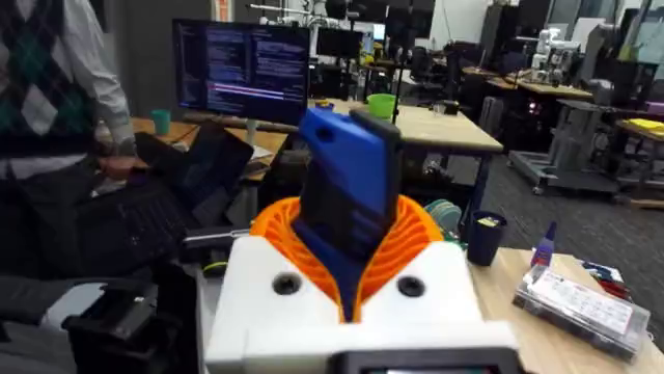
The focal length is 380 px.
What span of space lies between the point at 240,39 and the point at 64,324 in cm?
114.8

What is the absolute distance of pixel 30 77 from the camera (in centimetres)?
106.8

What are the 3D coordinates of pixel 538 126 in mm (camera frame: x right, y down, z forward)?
(1832, -502, 3434)

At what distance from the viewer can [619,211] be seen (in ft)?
8.445

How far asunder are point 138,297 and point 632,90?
138.97 inches

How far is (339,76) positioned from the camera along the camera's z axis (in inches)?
136.14

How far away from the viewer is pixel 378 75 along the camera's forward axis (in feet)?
12.329

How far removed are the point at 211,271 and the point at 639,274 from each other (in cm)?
230.8

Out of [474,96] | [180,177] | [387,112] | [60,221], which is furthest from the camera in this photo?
[474,96]

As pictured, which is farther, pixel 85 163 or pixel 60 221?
pixel 85 163

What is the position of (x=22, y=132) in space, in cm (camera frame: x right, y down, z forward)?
(-90.9, -14.2, 109.5)

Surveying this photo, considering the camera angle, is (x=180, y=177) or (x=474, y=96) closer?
(x=180, y=177)

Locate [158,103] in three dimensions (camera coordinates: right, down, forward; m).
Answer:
(-0.990, -0.434, 2.106)

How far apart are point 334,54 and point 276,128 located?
214.4cm

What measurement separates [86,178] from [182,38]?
0.577 m

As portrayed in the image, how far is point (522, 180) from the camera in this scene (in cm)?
299.1

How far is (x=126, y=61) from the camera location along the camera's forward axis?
2081 mm

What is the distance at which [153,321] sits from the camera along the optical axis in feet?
1.005

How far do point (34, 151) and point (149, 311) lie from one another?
3.679 ft

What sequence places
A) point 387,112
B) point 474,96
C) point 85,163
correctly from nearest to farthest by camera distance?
1. point 85,163
2. point 387,112
3. point 474,96

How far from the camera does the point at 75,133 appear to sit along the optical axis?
1.189 metres

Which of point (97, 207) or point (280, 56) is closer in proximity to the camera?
point (97, 207)

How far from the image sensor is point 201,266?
258 mm
